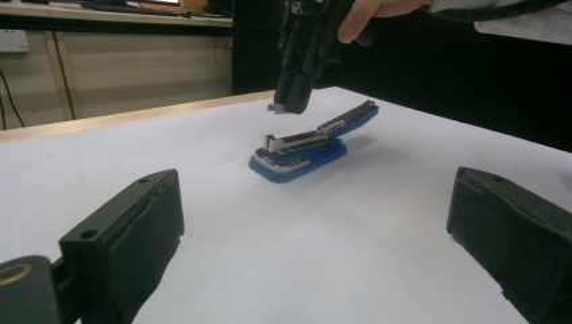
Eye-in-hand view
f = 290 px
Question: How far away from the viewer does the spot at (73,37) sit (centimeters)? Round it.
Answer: The depth is 127 cm.

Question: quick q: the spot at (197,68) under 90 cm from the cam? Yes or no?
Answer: No.

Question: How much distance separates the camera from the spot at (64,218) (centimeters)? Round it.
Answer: The depth is 23 cm.

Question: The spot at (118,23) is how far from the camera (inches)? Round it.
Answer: I'd say 53 in.

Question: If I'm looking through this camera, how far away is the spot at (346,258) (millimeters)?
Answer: I'd say 225 mm.

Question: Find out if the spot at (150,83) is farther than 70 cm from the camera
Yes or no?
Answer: Yes.

